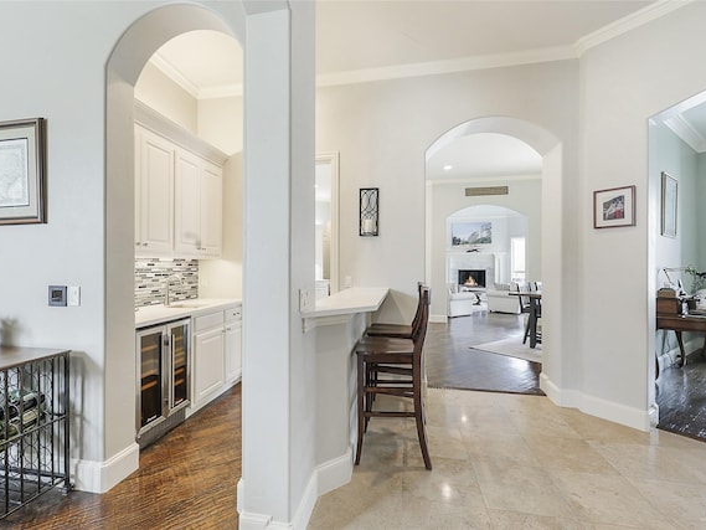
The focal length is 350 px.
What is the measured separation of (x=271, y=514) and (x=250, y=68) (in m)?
2.00

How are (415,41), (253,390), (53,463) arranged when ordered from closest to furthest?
(253,390) < (53,463) < (415,41)

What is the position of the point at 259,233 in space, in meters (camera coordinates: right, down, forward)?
(-0.42, -0.14, 1.55)

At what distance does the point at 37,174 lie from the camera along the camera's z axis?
1.95 m

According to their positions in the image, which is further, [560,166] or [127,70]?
[560,166]

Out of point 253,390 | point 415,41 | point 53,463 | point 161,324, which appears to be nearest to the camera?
point 253,390

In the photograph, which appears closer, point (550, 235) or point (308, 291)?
point (308, 291)

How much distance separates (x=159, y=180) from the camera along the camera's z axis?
9.32 feet

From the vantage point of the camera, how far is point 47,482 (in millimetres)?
1913

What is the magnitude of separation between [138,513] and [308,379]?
110cm

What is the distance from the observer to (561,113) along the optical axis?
326 cm

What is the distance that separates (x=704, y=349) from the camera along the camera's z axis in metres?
4.75

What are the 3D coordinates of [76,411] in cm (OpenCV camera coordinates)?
(-159, 84, 194)

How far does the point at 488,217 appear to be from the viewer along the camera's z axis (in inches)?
497

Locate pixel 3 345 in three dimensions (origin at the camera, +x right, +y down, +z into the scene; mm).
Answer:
(-2069, 477, 1985)

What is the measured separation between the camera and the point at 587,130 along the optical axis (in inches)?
124

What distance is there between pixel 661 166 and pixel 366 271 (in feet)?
12.2

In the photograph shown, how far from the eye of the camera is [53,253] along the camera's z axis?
6.44ft

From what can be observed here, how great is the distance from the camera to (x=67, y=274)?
1.95 m

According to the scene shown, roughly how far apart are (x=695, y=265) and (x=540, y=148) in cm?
336

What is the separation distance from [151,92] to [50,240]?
6.18ft

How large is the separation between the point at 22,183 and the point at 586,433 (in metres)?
4.19

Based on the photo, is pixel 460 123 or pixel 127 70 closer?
pixel 127 70
